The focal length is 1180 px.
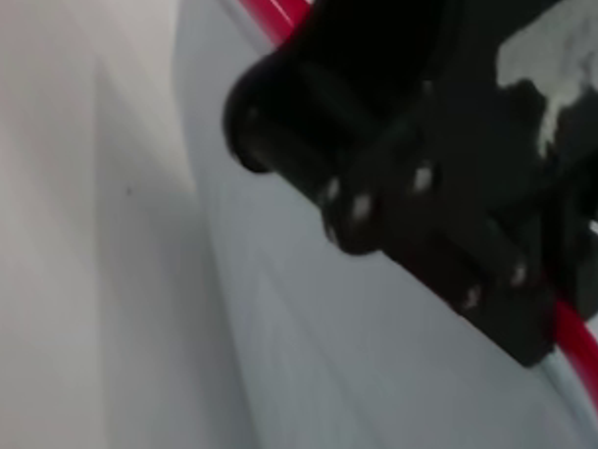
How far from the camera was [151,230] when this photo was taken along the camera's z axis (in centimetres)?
39.7

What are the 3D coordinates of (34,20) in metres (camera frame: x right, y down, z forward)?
(-0.090, -0.070, 0.408)

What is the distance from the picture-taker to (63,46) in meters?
0.412

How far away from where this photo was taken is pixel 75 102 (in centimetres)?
40.2

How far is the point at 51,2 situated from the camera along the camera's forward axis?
41.9 centimetres

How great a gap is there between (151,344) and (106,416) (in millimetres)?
32

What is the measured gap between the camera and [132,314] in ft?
1.218

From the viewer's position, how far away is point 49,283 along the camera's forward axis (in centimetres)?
35.5

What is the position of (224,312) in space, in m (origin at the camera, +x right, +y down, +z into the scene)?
(-0.025, 0.029, 0.399)

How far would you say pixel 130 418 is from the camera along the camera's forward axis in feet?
1.149

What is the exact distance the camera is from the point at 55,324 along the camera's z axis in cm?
34.9

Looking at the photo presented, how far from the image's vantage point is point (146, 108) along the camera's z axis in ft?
1.396

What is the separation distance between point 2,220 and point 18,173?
2.0cm

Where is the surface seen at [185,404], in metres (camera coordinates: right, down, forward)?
(-0.034, 0.054, 0.367)
